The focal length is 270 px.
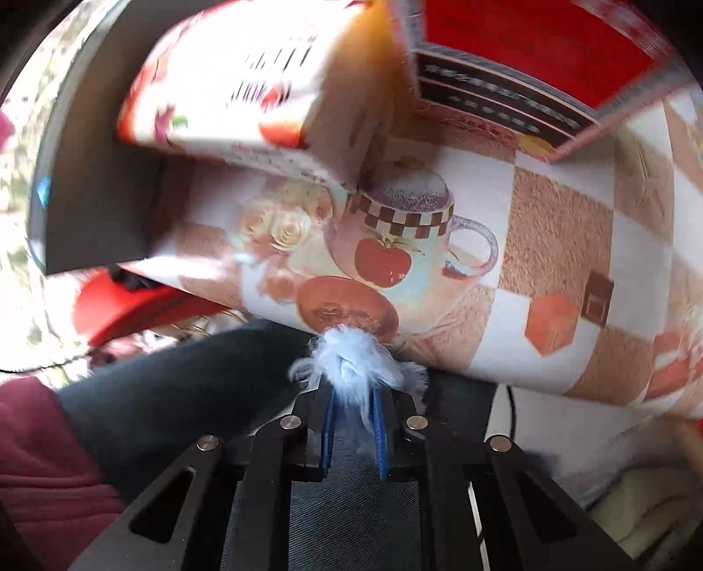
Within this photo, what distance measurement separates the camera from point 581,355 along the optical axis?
0.121 meters

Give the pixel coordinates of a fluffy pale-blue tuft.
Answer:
[352, 365]

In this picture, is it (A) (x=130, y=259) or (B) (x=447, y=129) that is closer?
(B) (x=447, y=129)

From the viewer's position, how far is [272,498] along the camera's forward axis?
0.159 feet

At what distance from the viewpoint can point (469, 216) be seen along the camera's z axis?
5.05 inches

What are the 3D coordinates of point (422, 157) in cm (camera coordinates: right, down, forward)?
(3.7, -7.7, 12.7)

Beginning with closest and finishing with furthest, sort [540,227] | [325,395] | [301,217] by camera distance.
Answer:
[325,395], [540,227], [301,217]

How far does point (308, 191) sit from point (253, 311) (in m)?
0.087

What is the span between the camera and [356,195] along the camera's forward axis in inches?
5.58

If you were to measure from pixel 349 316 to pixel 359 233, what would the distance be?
4.8 centimetres

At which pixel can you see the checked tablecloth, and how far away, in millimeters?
[549, 229], 117 millimeters

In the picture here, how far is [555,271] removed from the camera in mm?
120

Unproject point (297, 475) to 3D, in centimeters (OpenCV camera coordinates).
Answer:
(-1.7, 5.1, 6.7)

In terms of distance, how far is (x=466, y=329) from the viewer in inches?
5.47

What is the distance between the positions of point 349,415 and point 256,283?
107 millimetres

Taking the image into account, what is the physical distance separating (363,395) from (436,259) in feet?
0.257

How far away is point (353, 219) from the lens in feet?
0.475

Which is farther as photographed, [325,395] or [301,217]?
[301,217]

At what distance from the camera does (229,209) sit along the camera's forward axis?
16.5 cm
